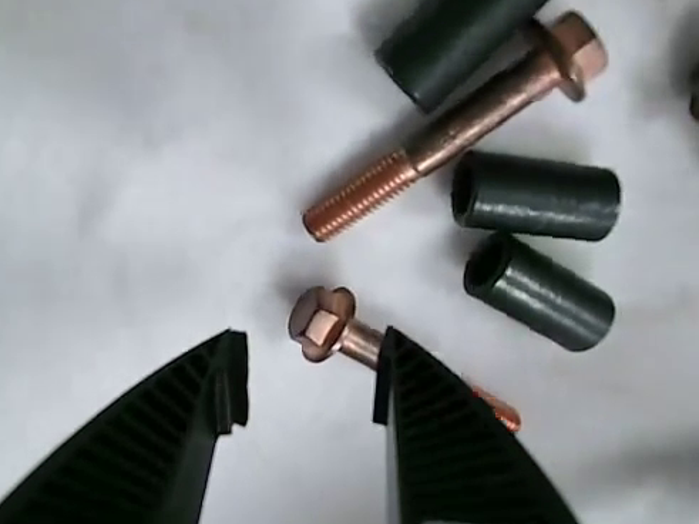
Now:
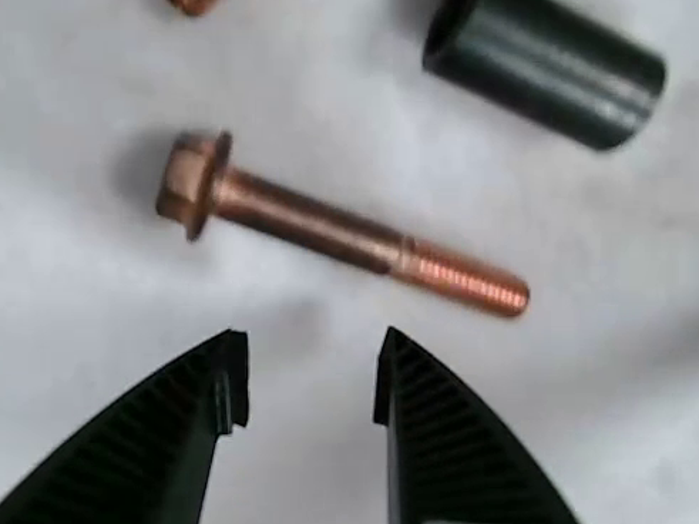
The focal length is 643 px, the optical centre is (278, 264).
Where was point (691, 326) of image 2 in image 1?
[625, 455]
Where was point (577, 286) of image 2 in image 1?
[551, 424]
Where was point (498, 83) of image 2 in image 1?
[518, 310]
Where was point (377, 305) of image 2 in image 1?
hidden
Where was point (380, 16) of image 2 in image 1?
[438, 247]
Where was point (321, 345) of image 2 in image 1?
[371, 455]
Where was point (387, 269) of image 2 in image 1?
hidden
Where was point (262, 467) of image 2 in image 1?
out of view
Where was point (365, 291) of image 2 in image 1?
hidden
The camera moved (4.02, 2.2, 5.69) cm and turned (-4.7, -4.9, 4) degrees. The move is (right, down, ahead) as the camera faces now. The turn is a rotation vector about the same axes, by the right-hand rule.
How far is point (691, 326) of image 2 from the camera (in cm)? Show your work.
Match in image 1: (625, 455)
Lens distortion: small
With the camera's turn undone = (625, 455) rotated by (4.7, 4.9, -4) degrees = (703, 380)
Disparity in y = 380 − 326 = 54 px
Pixels from centre = 380 − 264 = 116 px
Depth = (focal length × move down − pixels from centre × move ahead) ÷ disparity = (643 × 2.2 − 116 × 5.69) ÷ 54 = (1414.6 − 660.04) ÷ 54 = 754.56 ÷ 54 = 14.0 cm
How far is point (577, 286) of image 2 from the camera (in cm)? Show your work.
Match in image 1: (551, 424)
Lens distortion: small
With the camera's turn undone = (551, 424) rotated by (4.7, 4.9, -4) degrees = (623, 353)
Disparity in y = 353 − 286 = 67 px
Pixels from centre = 353 − 264 = 89 px
Depth = (focal length × move down − pixels from centre × move ahead) ÷ disparity = (643 × 2.2 − 89 × 5.69) ÷ 67 = (1414.6 − 506.41) ÷ 67 = 908.19 ÷ 67 = 13.6 cm
